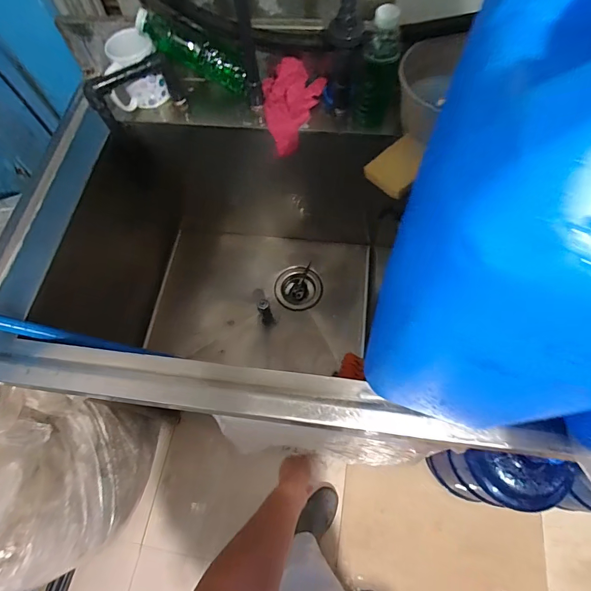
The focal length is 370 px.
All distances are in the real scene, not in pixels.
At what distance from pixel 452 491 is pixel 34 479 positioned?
1.10 m

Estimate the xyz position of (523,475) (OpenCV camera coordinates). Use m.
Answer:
(0.518, 0.409, 0.849)

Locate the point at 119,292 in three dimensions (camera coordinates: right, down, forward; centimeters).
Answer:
(-36.0, -0.7, 76.4)

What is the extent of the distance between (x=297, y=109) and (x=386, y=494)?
3.666 ft

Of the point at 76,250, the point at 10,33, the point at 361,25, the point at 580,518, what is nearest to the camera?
the point at 361,25

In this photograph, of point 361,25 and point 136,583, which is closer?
point 361,25

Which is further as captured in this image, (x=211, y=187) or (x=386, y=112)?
(x=211, y=187)

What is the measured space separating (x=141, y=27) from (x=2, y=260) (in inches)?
17.22

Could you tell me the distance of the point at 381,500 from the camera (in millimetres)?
1166

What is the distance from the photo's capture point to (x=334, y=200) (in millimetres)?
1005

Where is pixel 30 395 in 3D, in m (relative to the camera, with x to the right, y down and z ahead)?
(-0.489, 0.184, 0.687)

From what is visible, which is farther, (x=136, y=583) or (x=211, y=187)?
(x=136, y=583)

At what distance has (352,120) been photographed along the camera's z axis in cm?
67.2

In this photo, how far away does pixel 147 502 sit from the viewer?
1212mm

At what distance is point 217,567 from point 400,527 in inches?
37.46

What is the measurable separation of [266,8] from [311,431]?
1.10 meters

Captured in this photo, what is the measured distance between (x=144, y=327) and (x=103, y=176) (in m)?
0.35

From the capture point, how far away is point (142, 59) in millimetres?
623

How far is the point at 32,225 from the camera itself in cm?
61.6

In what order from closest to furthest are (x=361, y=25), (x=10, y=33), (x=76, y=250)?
(x=361, y=25)
(x=76, y=250)
(x=10, y=33)

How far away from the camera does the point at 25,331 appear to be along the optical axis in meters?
0.52

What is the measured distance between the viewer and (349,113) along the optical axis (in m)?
0.67

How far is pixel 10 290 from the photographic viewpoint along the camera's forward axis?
1.854 feet
